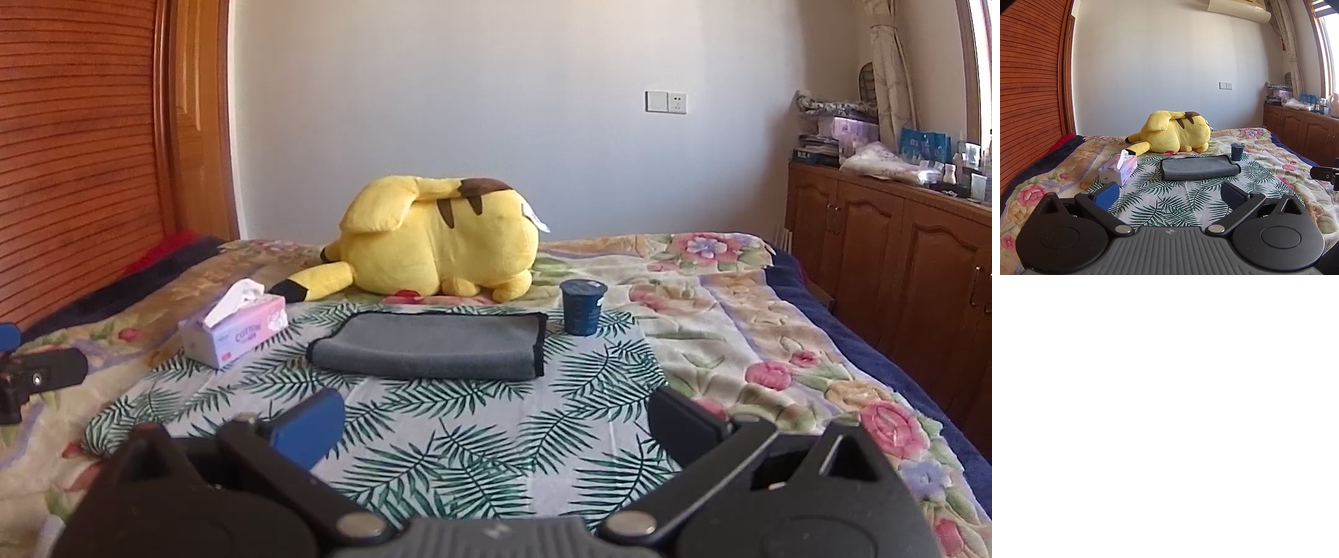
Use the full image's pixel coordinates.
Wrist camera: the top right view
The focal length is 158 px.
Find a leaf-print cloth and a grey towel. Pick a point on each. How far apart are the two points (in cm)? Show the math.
Leaf-print cloth: pixel (1161, 201), depth ≈ 41.8 cm
Grey towel: pixel (1199, 168), depth ≈ 58.6 cm
Gap across the image ≈ 15.1 cm
Depth gap = 58.6 − 41.8 = 16.8 cm
Straight-line distance = √(gap across the image² + depth gap²) = √(15.1² + 16.8²) = 22.6 cm
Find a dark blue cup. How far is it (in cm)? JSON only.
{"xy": [1236, 152], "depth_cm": 65.6}
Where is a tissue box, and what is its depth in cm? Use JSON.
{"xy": [1121, 170], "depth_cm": 48.1}
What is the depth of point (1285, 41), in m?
1.245
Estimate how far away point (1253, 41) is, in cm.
152.9
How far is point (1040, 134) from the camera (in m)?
0.601
